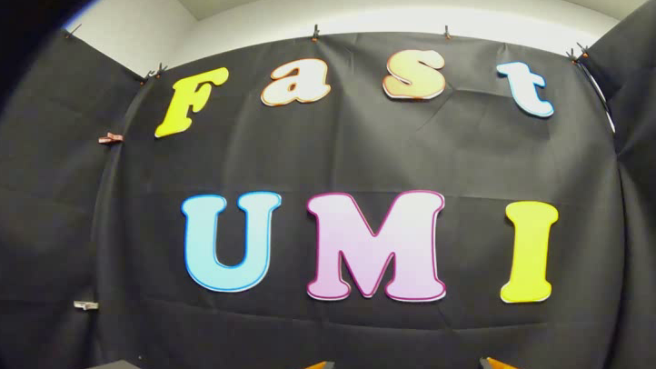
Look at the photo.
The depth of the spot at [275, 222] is 77.2 cm.
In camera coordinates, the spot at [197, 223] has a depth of 82.1 cm.
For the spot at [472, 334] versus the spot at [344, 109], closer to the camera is the spot at [472, 334].
